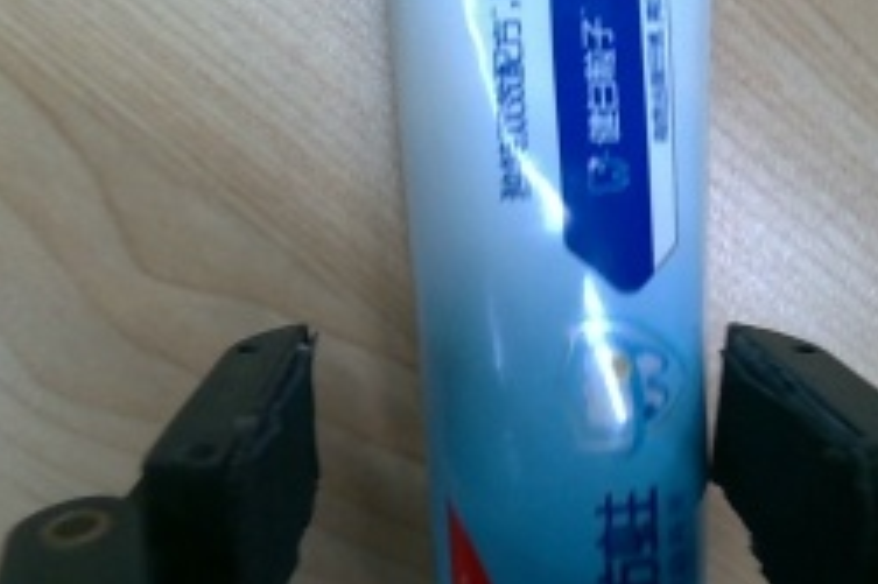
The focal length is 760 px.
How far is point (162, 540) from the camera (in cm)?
6.9
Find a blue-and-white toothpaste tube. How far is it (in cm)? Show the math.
Location: (547, 5)
Endpoints: (423, 336), (703, 334)
Size in pixels = √((703 − 423)² + (336 − 334)²) = 280 px
True size ≈ 3.5 cm
Distance from the camera = focal length × true size ÷ size in pixels = 760 × 3.5 ÷ 280 = 9.5 cm
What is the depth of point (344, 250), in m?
0.12
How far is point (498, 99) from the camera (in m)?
0.09
